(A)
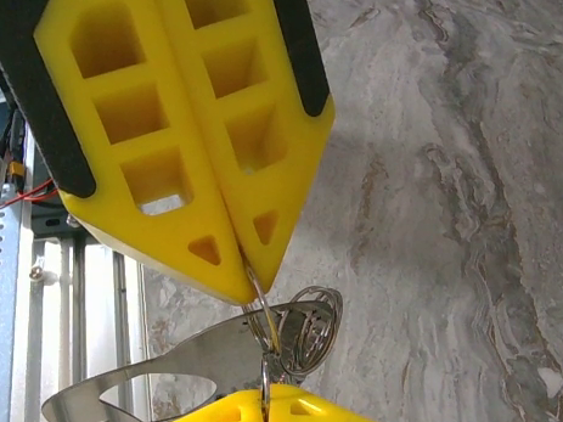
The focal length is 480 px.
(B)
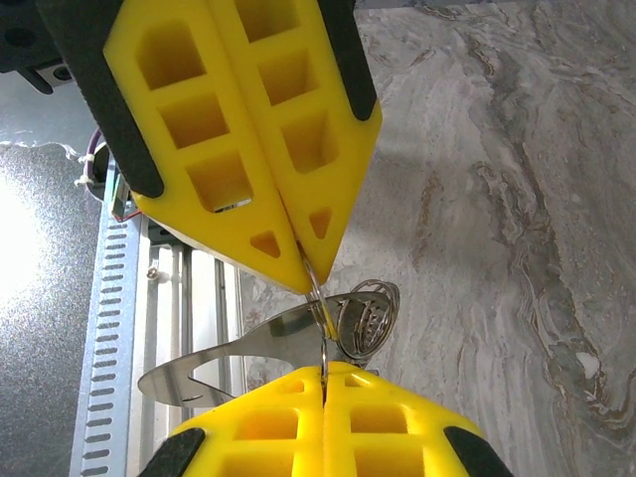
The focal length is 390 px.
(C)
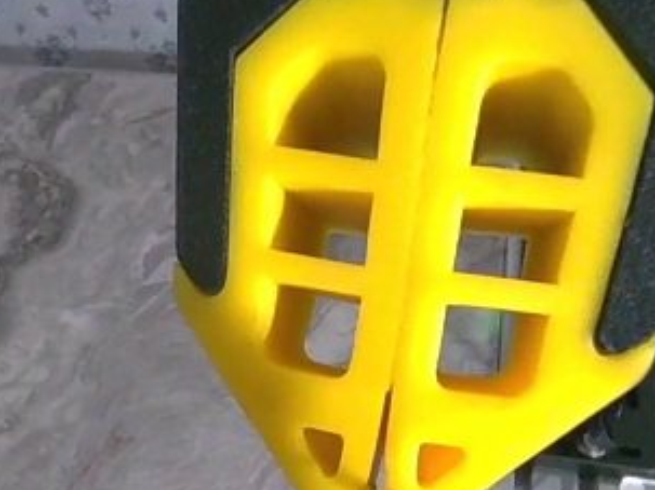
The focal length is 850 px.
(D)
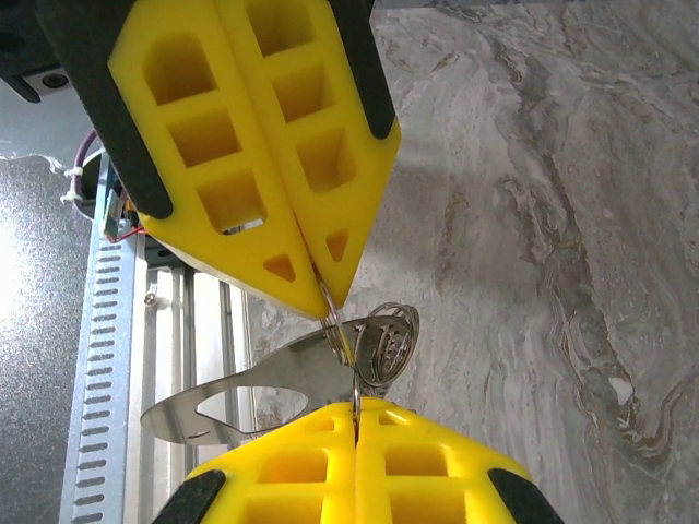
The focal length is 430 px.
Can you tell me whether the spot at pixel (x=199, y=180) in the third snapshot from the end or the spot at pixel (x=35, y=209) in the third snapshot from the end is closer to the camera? the spot at pixel (x=199, y=180) in the third snapshot from the end
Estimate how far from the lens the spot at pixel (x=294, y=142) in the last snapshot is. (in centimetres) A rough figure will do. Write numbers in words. eight centimetres
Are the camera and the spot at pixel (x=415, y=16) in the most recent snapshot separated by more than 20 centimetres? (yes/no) yes
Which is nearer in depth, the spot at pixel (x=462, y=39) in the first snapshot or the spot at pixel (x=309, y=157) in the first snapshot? the spot at pixel (x=309, y=157) in the first snapshot
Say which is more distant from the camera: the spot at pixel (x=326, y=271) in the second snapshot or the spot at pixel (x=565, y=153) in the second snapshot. the spot at pixel (x=565, y=153) in the second snapshot
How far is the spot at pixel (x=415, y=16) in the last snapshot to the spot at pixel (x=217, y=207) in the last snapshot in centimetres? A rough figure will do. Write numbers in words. fifty-nine centimetres
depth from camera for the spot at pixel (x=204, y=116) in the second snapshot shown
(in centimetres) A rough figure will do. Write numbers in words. seven centimetres
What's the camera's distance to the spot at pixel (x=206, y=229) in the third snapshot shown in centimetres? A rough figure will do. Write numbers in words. nine centimetres
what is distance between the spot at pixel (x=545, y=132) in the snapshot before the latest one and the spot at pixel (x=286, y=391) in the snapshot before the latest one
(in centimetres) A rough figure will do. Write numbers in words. four centimetres
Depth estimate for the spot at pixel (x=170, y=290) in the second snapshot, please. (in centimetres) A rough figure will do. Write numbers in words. thirty-five centimetres
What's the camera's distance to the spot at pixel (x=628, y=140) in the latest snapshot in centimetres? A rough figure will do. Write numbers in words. forty-eight centimetres
